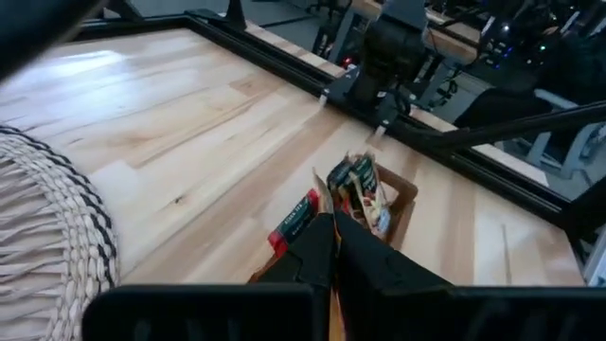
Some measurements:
the spot at (319, 232) z distance from camera	86 millimetres
the spot at (90, 241) distance from lens	218 millimetres
depth diff the spot at (195, 157) - the spot at (405, 218)	44 millimetres
foreground pick, the spot at (568, 317) vs the spot at (240, 183)	the spot at (568, 317)
depth at the spot at (477, 223)	401 millimetres
